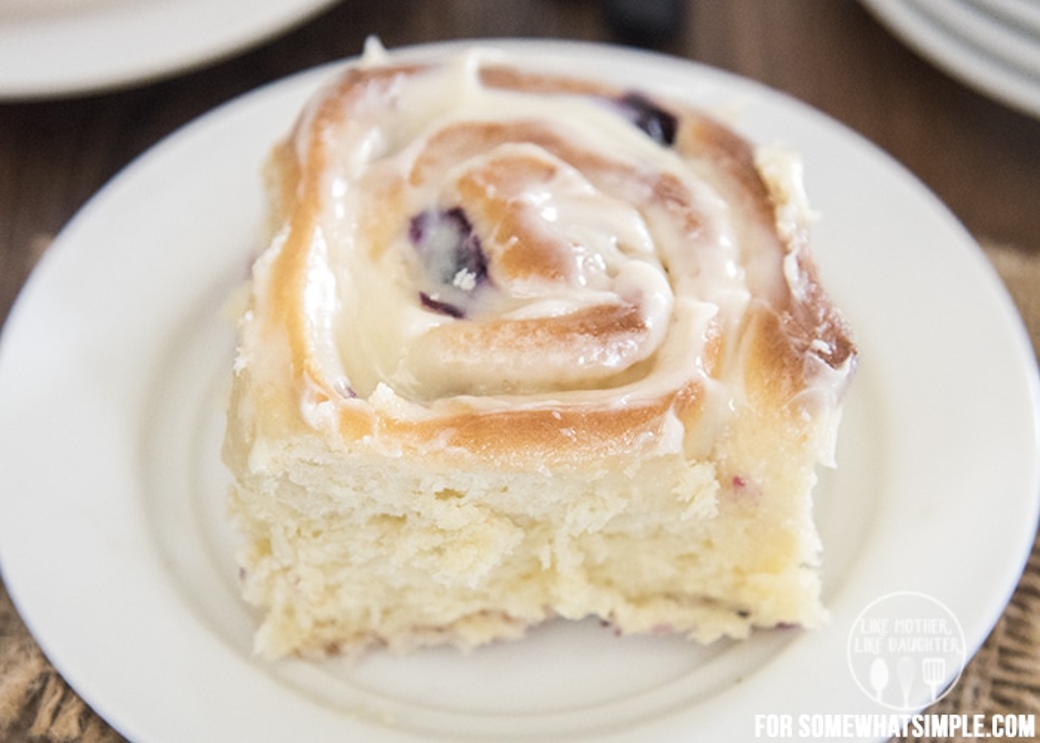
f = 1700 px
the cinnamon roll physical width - 9 centimetres
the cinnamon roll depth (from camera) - 24 centimetres
